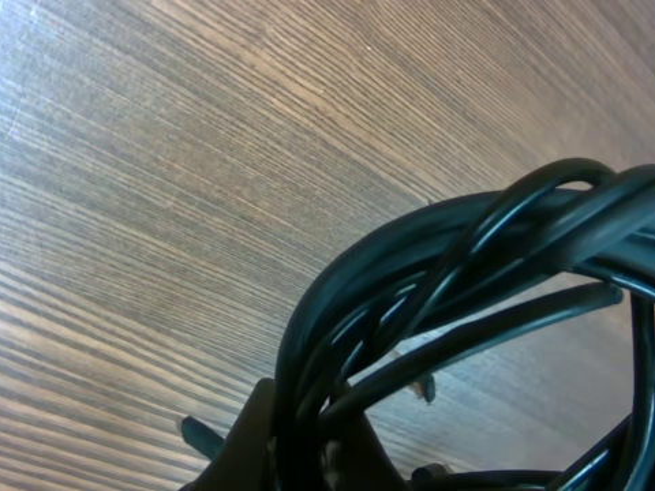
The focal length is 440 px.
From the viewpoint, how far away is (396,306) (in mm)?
85

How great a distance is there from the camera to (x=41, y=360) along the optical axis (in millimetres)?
189

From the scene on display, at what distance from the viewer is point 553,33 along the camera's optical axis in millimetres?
259

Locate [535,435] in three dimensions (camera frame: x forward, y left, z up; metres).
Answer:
(0.316, -0.146, -0.134)

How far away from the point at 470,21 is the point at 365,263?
0.676 feet

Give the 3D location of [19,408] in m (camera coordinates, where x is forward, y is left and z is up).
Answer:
(0.189, 0.137, -0.073)

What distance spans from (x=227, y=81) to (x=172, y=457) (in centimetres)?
18.6

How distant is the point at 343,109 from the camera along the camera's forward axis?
220mm

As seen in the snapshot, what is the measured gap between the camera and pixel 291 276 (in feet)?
0.740

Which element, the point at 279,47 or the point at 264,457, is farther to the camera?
the point at 279,47

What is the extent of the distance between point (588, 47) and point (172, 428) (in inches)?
12.57

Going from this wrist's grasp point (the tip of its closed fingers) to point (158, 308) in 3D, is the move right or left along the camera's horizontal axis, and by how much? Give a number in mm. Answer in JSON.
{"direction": "left", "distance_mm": 73}

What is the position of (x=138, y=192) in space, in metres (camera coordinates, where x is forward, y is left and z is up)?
(0.191, 0.084, 0.023)

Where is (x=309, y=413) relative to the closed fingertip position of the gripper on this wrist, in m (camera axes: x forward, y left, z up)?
(-0.011, -0.002, 0.002)

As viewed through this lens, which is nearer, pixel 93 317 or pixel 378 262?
pixel 378 262

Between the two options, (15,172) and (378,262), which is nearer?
(378,262)

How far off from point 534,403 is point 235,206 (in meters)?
0.246

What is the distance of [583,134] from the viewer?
0.923ft

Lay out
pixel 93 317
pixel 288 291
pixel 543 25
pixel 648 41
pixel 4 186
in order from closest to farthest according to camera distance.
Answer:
pixel 4 186 → pixel 93 317 → pixel 288 291 → pixel 543 25 → pixel 648 41

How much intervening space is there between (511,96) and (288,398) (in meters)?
0.234

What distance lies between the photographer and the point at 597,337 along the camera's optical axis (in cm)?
32.1

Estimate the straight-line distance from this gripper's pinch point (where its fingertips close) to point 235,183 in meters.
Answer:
0.134

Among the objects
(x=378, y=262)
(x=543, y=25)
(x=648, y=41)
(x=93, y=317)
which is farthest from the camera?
(x=648, y=41)

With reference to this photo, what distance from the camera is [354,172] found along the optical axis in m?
0.228

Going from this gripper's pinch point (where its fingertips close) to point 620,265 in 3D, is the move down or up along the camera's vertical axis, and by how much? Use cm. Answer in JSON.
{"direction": "up", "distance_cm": 3.0}

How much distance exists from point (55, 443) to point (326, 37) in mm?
230

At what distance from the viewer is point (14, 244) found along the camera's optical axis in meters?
0.177
